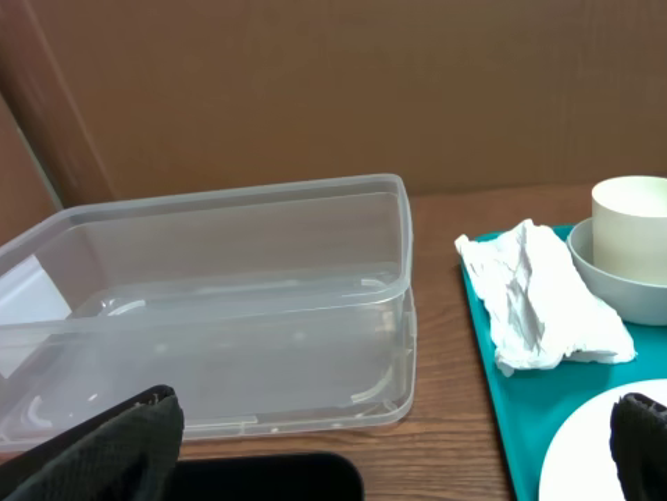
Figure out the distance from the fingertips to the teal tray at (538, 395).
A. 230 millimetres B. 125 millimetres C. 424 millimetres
A
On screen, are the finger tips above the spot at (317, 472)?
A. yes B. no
A
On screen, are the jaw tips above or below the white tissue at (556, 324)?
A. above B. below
B
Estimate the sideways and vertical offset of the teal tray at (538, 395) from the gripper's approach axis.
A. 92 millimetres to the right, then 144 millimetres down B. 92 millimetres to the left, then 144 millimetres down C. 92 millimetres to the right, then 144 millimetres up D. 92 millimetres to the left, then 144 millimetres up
A
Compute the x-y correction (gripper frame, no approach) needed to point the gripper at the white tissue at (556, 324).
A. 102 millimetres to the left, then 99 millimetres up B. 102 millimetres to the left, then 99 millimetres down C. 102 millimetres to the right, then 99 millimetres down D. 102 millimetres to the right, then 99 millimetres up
C
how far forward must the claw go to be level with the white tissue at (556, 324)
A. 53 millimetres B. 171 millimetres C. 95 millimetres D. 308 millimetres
B
